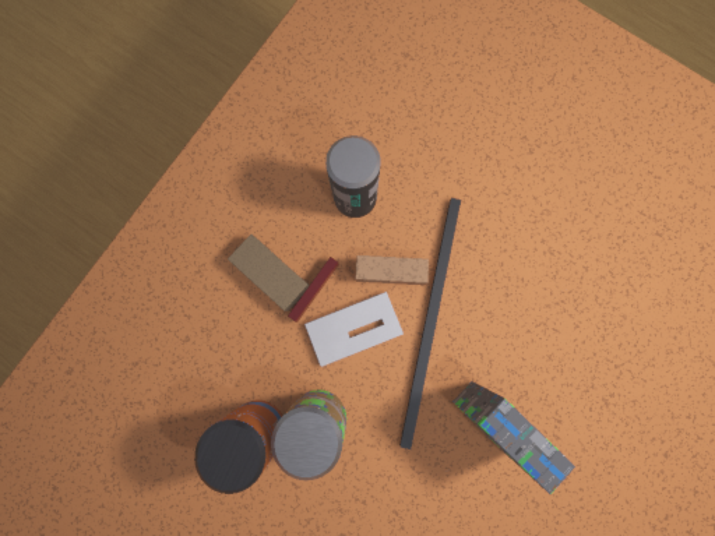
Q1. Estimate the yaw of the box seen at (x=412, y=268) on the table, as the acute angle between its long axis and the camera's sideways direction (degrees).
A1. 3°

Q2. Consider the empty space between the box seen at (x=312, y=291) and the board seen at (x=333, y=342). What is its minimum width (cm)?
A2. 0.9 cm

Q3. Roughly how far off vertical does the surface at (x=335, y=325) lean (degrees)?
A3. 90°

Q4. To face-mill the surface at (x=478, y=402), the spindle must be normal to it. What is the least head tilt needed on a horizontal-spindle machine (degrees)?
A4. 0°

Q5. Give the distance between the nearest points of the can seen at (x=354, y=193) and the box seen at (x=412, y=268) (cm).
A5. 5.0 cm

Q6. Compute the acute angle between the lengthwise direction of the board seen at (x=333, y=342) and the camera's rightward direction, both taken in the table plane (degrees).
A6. 21°

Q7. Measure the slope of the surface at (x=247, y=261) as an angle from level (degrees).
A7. 0°

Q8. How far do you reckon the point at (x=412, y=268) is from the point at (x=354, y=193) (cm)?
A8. 12.3 cm

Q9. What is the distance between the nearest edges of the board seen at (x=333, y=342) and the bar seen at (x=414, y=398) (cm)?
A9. 2.3 cm

